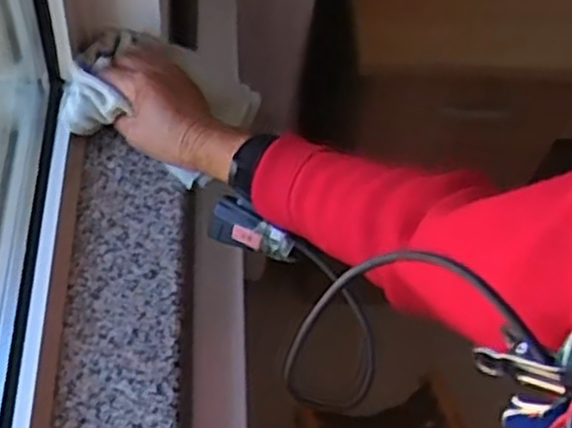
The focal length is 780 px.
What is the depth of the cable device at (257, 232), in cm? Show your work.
Edges: (211, 214), (295, 243)
Real size ≈ 7.0 cm
Size in pixels = √((295 - 211)² + (243 - 214)²) = 89 px
Depth = focal length × real size / size in pixels = 780 × 7.0 / 89 = 61.3 cm
